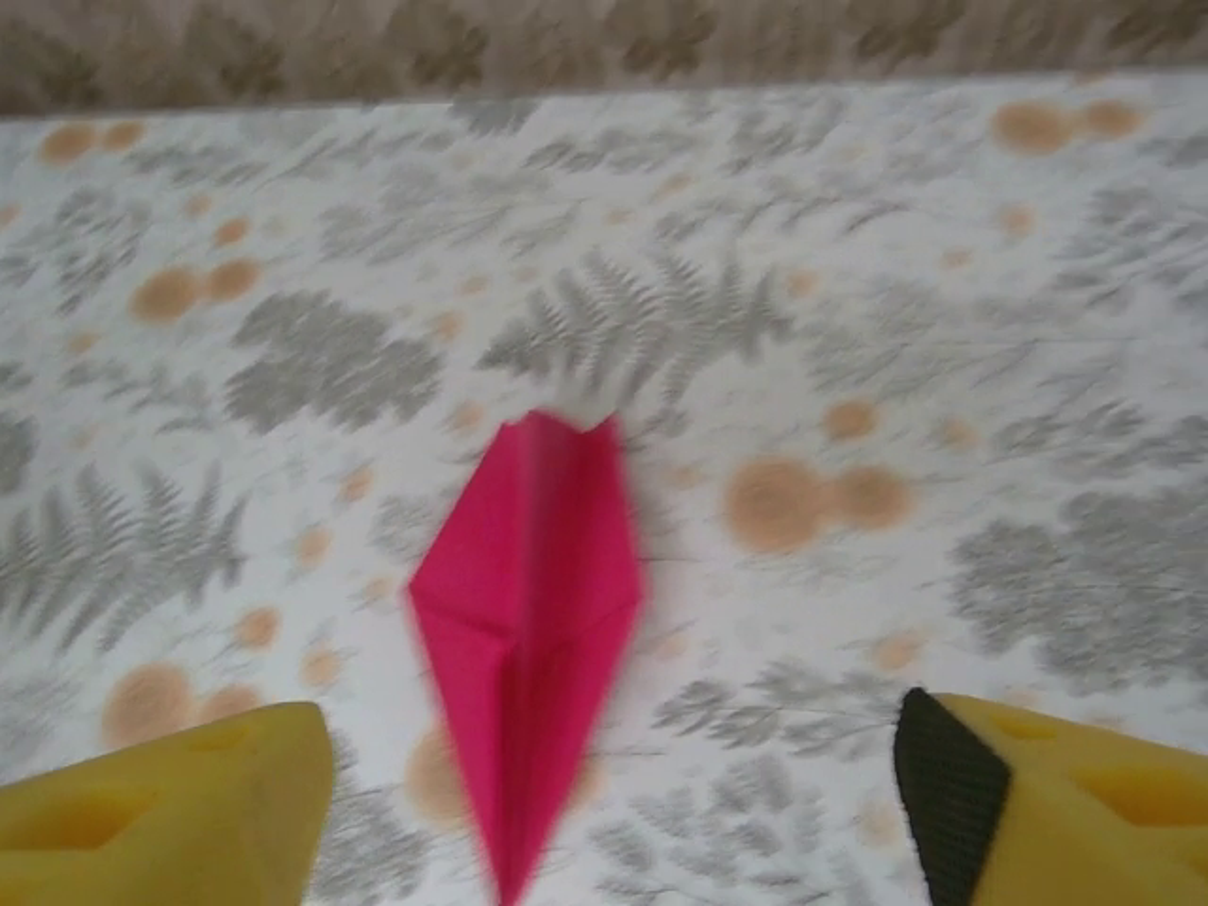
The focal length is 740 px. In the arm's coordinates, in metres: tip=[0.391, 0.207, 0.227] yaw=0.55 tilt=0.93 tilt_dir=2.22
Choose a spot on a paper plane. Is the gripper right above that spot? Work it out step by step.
Paper plane: at (531, 644)
Spot straight below the gripper: (690, 801)
Offset right in the picture ≈ -0.058 m
Offset up in the picture ≈ 0.057 m
Picture right, in the arm's axes = (cos(yaw), sin(yaw)) = (cos(0.55), sin(0.55)) = (0.853, 0.523)
Picture up, in the arm's axes = (-sin(yaw), cos(yaw)) = (-0.523, 0.853)
Move = offset right * picture right + offset up * picture up = -0.058 * (0.853, 0.523) + 0.057 * (-0.523, 0.853) = (-0.079, 0.018) m
Target = tip + move = (0.391, 0.207) + (-0.079, 0.018) = (0.312, 0.225) m
Distance to move = sqrt((-0.079)^2 + 0.018^2) = 0.081 m
Lined up (within 0.02 m)? 0.081 >= 0.02, so no
